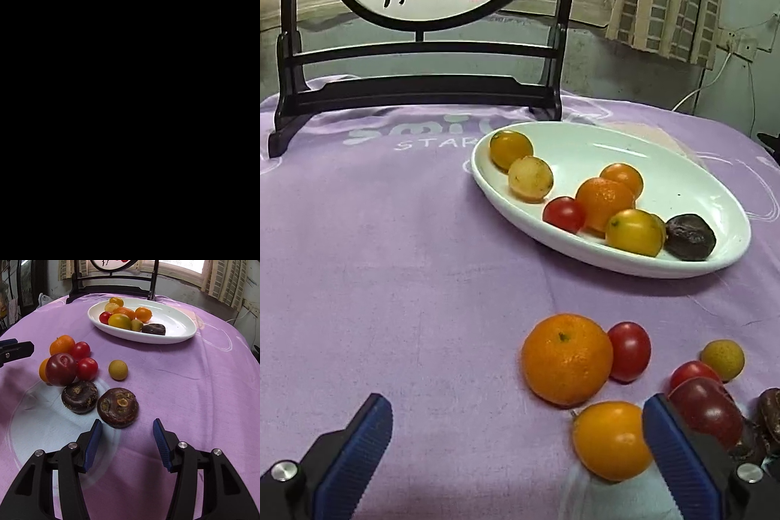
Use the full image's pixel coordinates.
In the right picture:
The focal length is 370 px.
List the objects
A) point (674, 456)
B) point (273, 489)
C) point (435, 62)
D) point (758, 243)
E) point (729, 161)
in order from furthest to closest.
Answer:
point (435, 62)
point (729, 161)
point (758, 243)
point (674, 456)
point (273, 489)

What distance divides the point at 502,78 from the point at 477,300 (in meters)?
0.334

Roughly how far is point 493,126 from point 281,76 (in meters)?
0.277

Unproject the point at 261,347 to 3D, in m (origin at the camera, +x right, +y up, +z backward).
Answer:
(-0.145, -0.045, -0.164)

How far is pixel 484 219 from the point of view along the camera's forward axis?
0.278m

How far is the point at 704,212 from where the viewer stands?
0.333m

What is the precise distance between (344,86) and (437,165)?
0.686ft

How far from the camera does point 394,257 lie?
9.27 inches

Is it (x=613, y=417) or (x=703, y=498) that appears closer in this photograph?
(x=703, y=498)

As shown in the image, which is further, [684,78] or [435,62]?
[684,78]

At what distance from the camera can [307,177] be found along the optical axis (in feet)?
0.980

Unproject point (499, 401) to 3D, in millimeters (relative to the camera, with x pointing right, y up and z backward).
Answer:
(-10, -68, -168)

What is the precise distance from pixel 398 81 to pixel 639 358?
0.419 meters

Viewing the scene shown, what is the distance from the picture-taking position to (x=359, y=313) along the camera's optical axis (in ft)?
0.643

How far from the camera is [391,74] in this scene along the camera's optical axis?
918 mm

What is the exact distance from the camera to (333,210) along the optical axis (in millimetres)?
266

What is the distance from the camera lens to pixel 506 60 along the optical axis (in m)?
0.956

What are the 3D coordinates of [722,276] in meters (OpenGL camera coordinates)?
(0.167, -0.010, -0.271)

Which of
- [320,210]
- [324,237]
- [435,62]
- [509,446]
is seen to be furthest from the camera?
[435,62]

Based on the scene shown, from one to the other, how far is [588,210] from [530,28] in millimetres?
896

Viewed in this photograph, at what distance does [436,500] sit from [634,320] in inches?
6.09

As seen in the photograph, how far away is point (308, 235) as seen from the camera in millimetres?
239

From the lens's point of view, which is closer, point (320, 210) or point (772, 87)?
point (320, 210)
